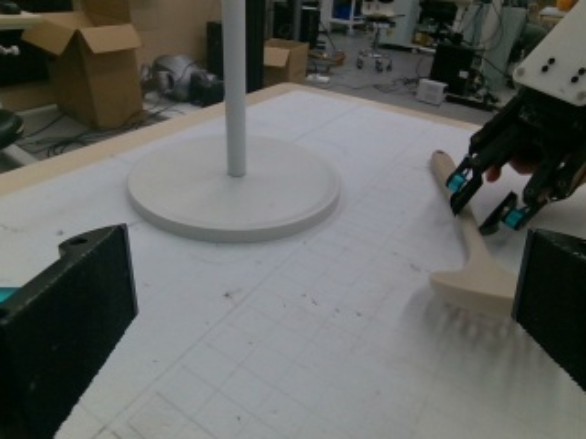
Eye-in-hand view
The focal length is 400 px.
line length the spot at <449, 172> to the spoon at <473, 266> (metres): 0.167
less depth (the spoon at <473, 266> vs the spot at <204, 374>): spot at <204, 374>
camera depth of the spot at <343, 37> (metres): 4.397
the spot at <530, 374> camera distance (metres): 0.236
